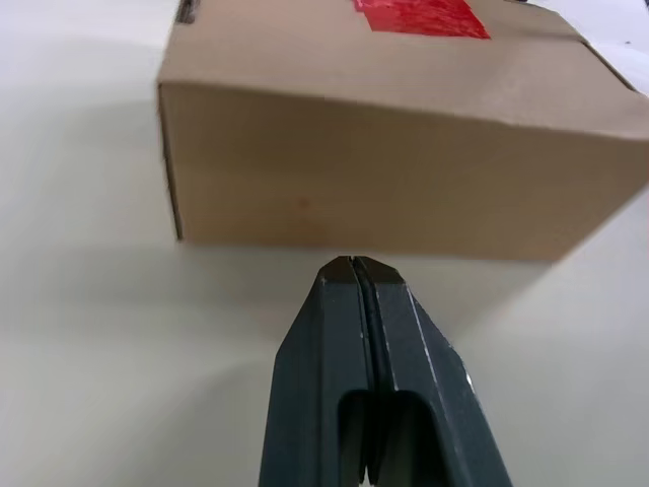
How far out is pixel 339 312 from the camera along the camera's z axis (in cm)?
6.7

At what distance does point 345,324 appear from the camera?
65 millimetres

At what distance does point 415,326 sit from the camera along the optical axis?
65 millimetres

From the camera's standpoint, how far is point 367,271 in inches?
3.15

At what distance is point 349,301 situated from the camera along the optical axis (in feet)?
0.227

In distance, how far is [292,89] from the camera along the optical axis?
89 millimetres

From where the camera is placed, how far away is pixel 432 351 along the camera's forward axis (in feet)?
0.203

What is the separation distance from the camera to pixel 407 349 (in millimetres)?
61
